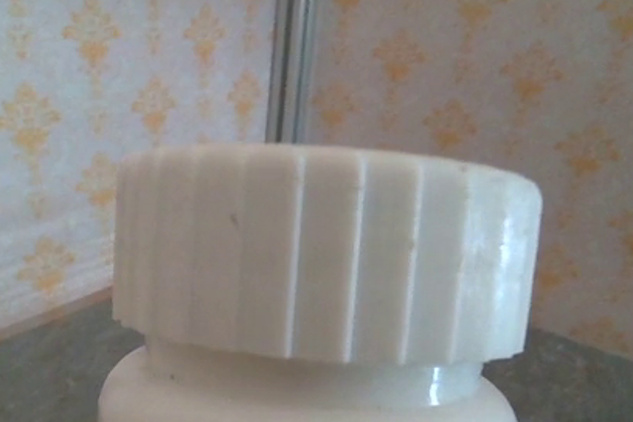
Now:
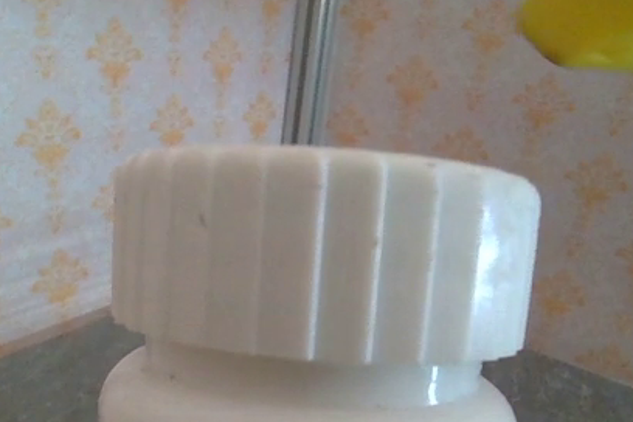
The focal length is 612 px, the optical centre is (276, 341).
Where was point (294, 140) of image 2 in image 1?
[279, 121]
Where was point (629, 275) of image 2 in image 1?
[621, 245]
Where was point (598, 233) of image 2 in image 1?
[589, 204]
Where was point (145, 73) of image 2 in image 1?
[124, 52]
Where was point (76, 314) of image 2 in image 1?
[64, 301]
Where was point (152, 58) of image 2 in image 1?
[131, 36]
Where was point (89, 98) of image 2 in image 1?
[67, 79]
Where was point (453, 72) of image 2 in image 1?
[439, 43]
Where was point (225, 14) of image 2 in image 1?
out of view
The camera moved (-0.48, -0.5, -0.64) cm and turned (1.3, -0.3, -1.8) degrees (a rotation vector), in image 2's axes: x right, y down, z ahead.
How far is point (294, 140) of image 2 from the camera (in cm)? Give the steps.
In image 1: (279, 121)
Lens distortion: small
Without the rotation = (279, 121) rotated by (-1.3, 0.3, 1.8) degrees = (289, 137)
Parallax in x = 289 - 294 = -5 px, too small to triangulate
Estimated depth: about 74.8 cm
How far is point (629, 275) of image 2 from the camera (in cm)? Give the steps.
In image 1: (621, 245)
Lens distortion: small
Without the rotation = (621, 245) rotated by (-1.3, 0.3, 1.8) degrees = (627, 270)
Parallax in y = 270 - 275 = -5 px, too small to triangulate
Estimated depth: about 61.0 cm
